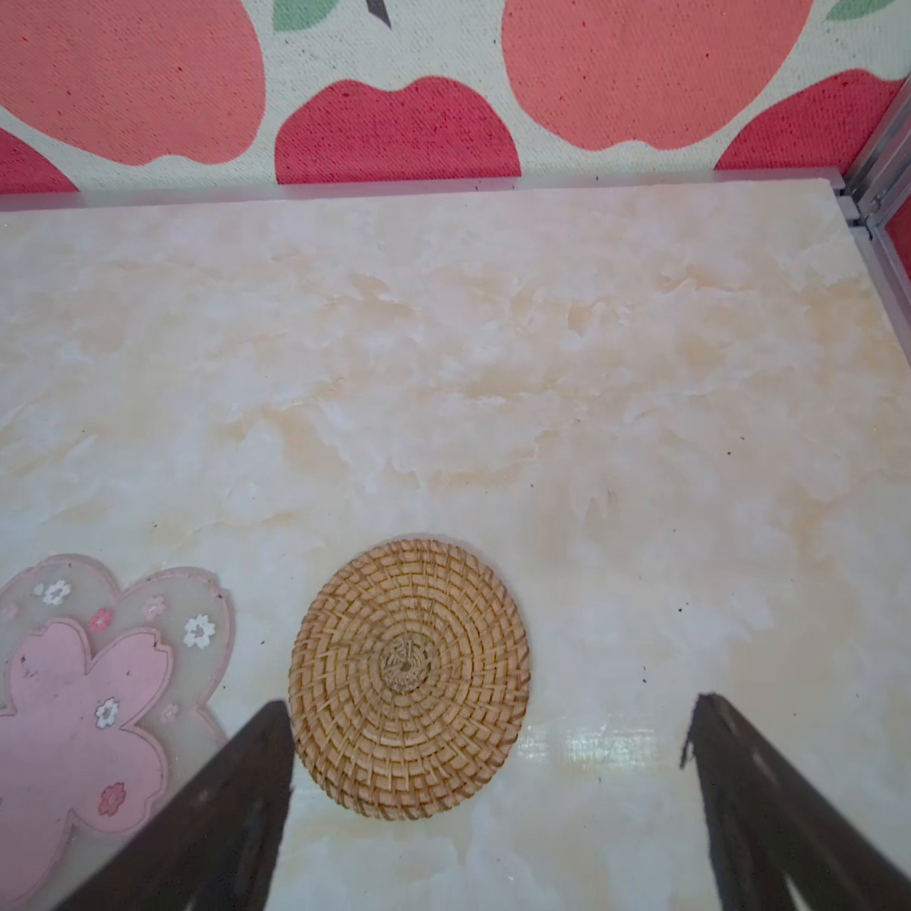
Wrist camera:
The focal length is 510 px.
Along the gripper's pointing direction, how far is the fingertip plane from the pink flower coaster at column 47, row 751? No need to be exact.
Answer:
approximately 79 mm
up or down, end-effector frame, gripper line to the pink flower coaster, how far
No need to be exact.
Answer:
down 124 mm
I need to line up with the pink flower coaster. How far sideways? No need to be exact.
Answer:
left 189 mm
